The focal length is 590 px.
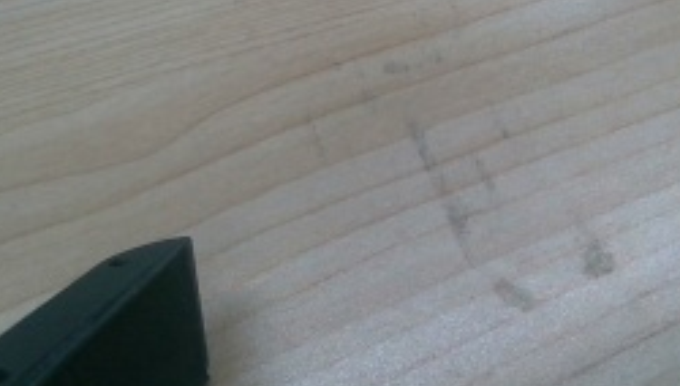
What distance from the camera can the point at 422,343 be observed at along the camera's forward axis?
10.5 cm

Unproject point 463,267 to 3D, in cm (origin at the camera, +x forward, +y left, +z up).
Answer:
(11.0, -2.4, -1.4)

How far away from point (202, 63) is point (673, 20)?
109 millimetres

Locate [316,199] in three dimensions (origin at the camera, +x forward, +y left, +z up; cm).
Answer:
(12.1, 0.4, -0.1)

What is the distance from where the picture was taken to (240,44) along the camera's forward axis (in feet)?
0.47

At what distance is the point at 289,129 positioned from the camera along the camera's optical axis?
130 millimetres

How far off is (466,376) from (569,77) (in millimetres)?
70

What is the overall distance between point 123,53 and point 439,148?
0.08 m

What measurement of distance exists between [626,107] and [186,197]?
9.5 cm

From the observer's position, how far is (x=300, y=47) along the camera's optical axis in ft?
0.46

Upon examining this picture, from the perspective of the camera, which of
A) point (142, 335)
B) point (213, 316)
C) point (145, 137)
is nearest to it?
point (142, 335)

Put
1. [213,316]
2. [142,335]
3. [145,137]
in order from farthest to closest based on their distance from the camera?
[145,137], [213,316], [142,335]

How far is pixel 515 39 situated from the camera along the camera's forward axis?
0.13m

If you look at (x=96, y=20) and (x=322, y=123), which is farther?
(x=96, y=20)

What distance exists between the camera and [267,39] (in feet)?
0.47

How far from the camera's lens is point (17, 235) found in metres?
0.13

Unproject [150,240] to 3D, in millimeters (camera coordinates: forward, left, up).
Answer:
(122, 36, -10)

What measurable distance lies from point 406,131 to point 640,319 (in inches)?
2.36

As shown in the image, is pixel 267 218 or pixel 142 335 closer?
pixel 142 335

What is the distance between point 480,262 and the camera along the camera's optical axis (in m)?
0.11

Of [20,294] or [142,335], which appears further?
[20,294]

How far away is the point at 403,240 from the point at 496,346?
0.089 ft

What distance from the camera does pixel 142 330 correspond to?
0.246 ft
